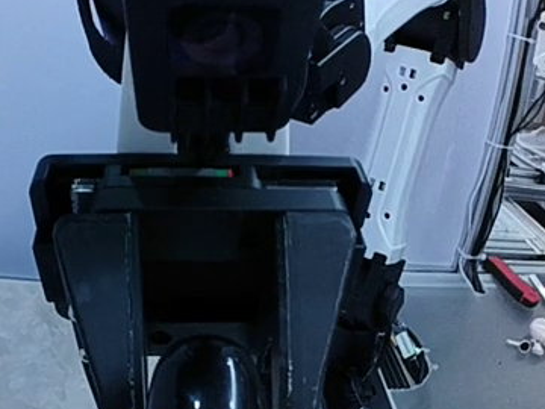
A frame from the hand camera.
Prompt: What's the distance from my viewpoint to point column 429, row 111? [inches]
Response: Roughly 17.9 inches.

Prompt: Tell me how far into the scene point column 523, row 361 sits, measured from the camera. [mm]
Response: Roughly 608 millimetres.

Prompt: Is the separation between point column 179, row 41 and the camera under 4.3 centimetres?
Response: No.

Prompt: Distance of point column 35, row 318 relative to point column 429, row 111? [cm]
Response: Roughly 47.8 centimetres.

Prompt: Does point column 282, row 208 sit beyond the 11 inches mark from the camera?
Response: No.

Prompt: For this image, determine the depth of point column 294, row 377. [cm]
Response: Roughly 11.5 centimetres.

